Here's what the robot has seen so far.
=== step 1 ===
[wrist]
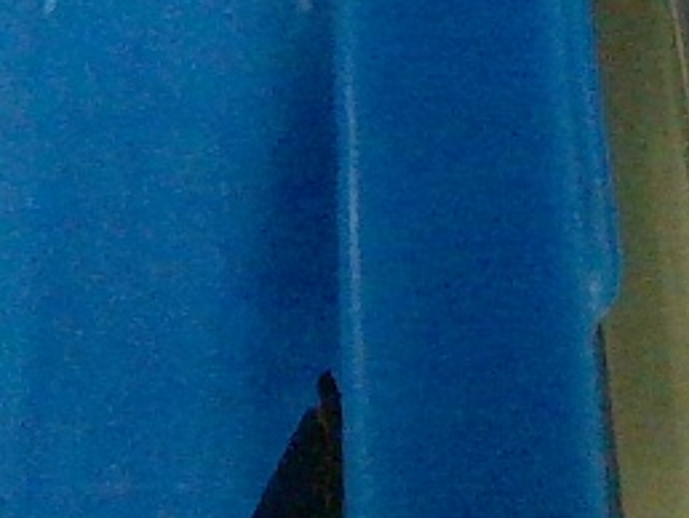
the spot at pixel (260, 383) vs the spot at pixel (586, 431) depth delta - 15.9cm
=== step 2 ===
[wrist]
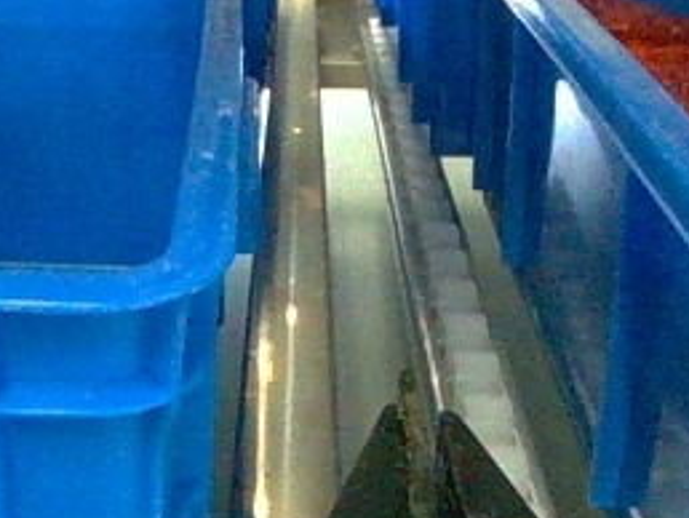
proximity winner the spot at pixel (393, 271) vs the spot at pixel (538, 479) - the spot at pixel (538, 479)
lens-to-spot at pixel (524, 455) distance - 45.2cm
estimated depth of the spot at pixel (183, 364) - 22.5cm
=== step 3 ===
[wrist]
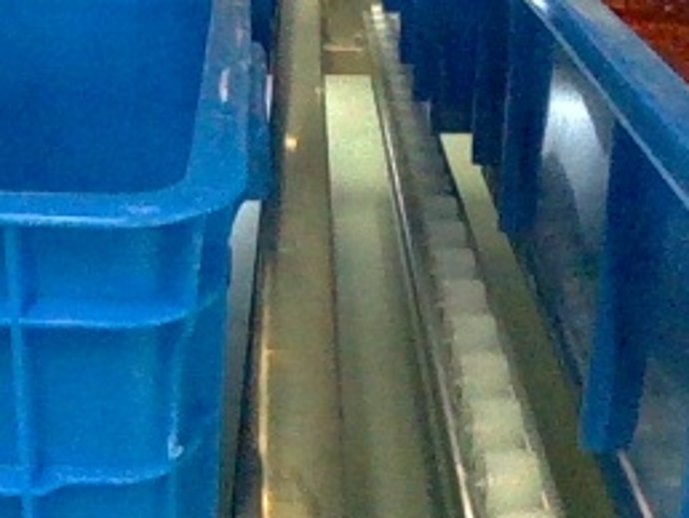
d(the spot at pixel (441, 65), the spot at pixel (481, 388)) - 31.1cm
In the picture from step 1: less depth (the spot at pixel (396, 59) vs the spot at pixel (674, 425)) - the spot at pixel (396, 59)
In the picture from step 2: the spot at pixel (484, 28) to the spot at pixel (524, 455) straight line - 25.9cm
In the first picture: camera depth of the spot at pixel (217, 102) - 24.3cm
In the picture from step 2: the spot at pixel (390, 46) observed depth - 92.1cm
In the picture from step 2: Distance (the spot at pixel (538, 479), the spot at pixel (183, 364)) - 24.8cm
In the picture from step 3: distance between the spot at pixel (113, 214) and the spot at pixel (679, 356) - 18.9cm
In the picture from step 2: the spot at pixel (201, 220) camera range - 23.7cm
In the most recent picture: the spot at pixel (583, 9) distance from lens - 38.7cm
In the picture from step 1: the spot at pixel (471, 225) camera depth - 6.8cm
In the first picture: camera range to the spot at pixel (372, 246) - 6.8cm
